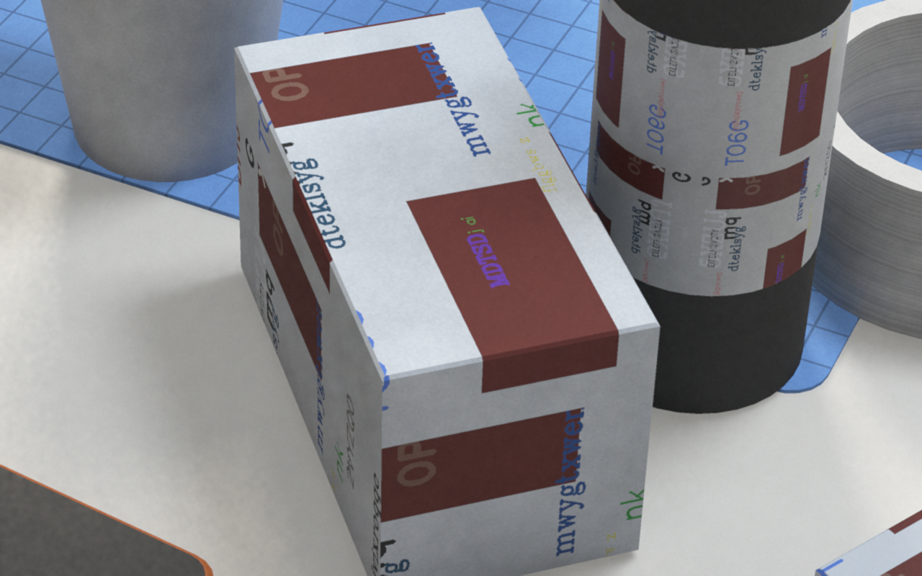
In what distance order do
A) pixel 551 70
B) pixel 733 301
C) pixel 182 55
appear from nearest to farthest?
pixel 733 301 → pixel 182 55 → pixel 551 70

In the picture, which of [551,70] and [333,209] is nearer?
[333,209]

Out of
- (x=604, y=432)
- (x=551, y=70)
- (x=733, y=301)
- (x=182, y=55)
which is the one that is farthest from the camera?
(x=551, y=70)

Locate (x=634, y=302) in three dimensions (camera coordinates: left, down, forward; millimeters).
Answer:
(-40, 3, 650)

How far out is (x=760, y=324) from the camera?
2.348ft

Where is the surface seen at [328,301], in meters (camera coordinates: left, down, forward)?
(0.031, 0.003, 0.669)

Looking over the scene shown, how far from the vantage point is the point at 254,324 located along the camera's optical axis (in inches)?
29.70

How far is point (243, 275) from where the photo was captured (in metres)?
0.770

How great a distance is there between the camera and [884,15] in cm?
78.4

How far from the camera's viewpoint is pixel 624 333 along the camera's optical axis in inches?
25.32

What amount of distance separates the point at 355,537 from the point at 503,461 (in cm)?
5.1

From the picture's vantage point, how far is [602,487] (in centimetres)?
67.4

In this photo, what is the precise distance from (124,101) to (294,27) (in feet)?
0.309

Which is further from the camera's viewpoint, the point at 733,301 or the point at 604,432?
the point at 733,301

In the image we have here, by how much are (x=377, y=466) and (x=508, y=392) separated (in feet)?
0.115

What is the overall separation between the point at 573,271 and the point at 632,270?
0.053 meters

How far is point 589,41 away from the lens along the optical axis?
854mm

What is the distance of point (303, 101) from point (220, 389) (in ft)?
0.268

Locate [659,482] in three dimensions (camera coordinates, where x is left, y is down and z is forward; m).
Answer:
(-0.050, 0.049, 0.713)

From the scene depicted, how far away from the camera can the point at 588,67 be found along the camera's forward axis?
0.844 meters

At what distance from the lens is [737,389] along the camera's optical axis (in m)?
0.728

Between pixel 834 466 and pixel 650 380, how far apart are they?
8.5 cm

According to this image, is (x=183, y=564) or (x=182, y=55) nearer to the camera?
(x=183, y=564)
